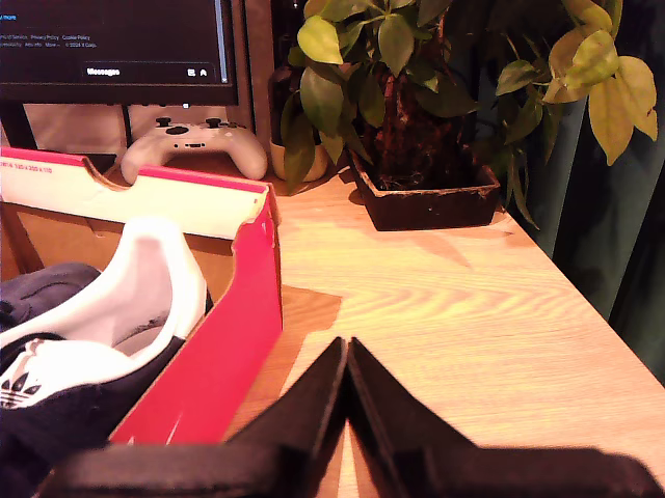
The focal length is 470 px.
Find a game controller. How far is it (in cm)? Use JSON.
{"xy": [169, 140], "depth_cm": 53.0}
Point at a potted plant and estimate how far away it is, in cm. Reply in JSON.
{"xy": [398, 72], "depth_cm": 35.4}
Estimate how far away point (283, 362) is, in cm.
30.3
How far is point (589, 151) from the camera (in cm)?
55.1
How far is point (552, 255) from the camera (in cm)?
61.3
